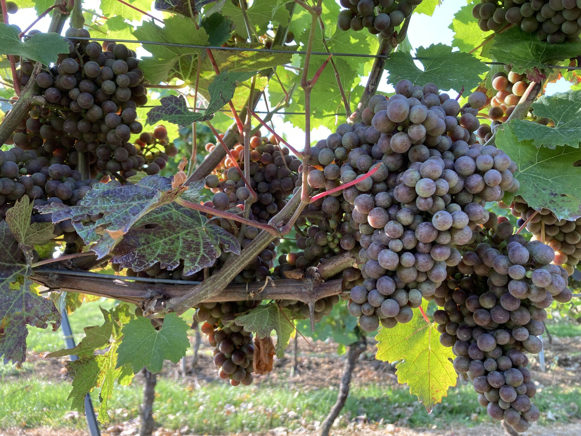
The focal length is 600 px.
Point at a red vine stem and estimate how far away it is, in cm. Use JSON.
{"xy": [226, 216], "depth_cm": 40.7}
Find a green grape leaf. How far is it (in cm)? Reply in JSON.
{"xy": [113, 209], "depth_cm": 39.4}
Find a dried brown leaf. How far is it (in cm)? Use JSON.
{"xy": [264, 355], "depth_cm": 55.0}
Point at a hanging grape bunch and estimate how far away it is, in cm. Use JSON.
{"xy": [412, 193], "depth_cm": 36.6}
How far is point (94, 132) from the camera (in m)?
0.509
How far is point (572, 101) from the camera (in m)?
0.453
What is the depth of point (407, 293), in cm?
37.2
